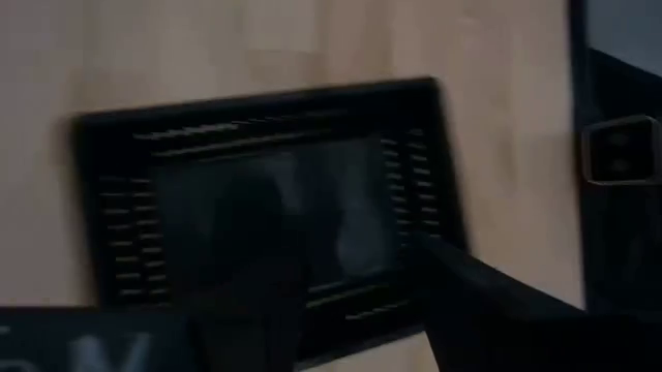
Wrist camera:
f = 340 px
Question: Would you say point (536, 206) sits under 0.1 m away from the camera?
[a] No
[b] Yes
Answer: [a]

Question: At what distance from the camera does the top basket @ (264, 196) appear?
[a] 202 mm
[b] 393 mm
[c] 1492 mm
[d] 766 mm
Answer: [a]

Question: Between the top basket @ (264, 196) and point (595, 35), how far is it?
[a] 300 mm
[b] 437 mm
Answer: [a]

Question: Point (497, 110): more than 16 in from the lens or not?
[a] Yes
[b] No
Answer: [b]

